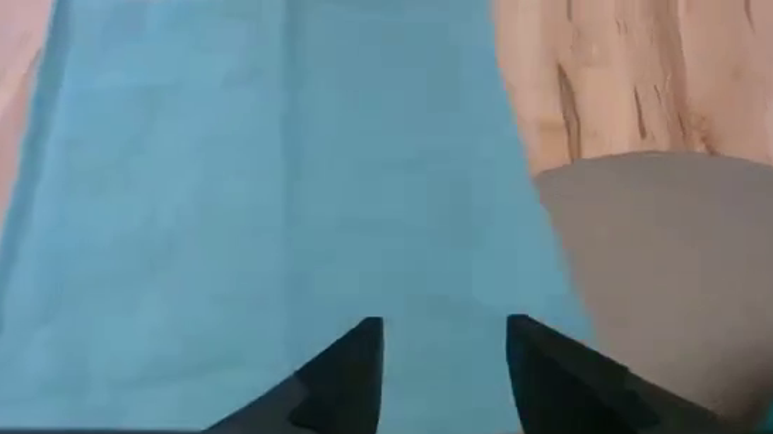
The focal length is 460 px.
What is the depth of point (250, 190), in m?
0.22
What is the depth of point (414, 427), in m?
0.18
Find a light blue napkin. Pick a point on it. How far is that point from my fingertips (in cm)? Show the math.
Where the fingertips would meet: pixel (450, 339), depth ≈ 11.0 cm
Light blue napkin: pixel (273, 191), depth ≈ 21.7 cm
Ahead = object depth - fingertip depth = 21.7 - 11.0 = 10.7 cm
Right of the fingertips ≈ -7.4 cm
Down from the fingertips ≈ -5.1 cm
Distance = √(ahead² + right² + down²) = √(10.7² + (-7.4)² + (-5.1)²) = 14.0 cm
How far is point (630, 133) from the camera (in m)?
0.24
